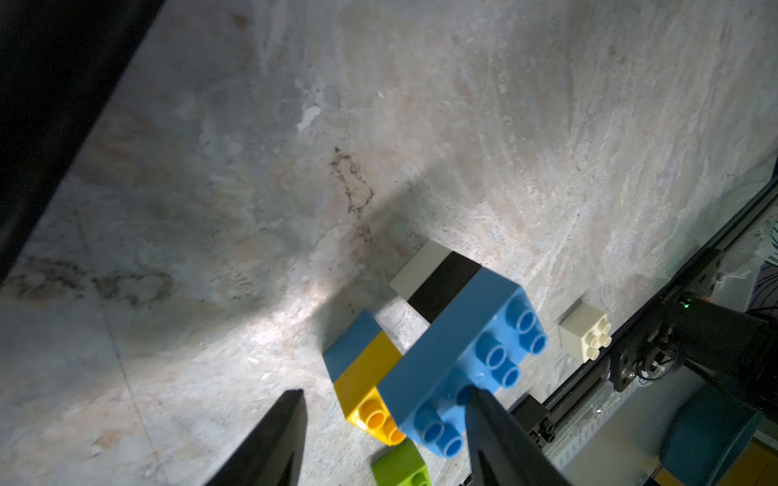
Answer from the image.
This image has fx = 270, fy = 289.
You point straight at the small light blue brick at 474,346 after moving 32 millimeters right and 15 millimeters up.
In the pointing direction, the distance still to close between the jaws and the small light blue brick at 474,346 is 9 millimeters.
